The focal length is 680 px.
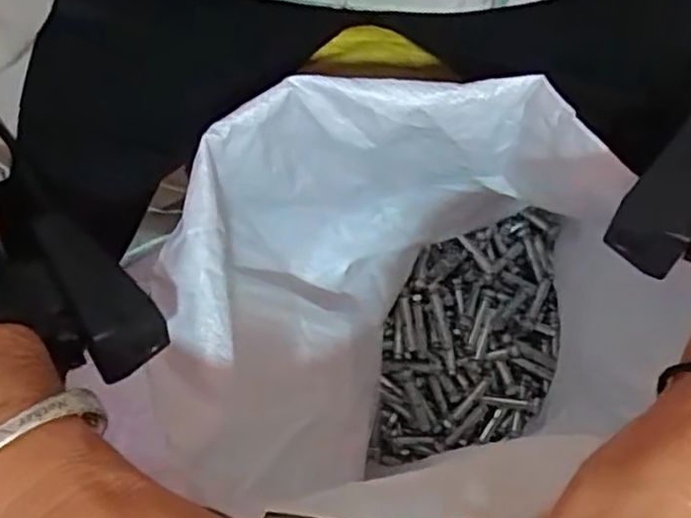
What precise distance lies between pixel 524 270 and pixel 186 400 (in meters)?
0.392

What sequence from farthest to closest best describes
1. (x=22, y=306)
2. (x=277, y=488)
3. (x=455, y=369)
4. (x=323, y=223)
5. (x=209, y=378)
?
1. (x=455, y=369)
2. (x=323, y=223)
3. (x=277, y=488)
4. (x=209, y=378)
5. (x=22, y=306)

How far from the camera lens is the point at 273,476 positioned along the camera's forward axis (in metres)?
0.347

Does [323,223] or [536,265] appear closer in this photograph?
[323,223]

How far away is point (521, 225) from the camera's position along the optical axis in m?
0.619

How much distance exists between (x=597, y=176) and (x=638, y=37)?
0.259ft

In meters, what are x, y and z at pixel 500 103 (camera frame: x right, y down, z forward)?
(0.075, -0.074, 0.327)

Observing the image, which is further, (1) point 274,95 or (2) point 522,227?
(2) point 522,227

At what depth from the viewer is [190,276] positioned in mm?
306

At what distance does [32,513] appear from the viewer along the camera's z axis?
0.194 metres

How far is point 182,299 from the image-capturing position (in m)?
0.309

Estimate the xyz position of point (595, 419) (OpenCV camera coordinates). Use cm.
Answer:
(15.5, 9.9, 40.2)

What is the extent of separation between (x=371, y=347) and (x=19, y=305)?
0.842 feet

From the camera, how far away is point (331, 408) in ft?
1.312

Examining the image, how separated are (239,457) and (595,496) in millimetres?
184

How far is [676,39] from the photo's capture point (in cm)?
32.5

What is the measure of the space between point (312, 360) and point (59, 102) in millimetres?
188

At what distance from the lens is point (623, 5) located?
13.72 inches

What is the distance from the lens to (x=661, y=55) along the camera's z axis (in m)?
0.328

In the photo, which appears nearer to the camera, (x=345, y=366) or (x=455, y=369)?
(x=345, y=366)

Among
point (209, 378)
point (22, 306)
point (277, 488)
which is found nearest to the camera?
point (22, 306)

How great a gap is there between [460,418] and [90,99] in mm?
385

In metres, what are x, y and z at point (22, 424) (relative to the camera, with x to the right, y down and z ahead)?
(-0.096, 0.050, 0.205)
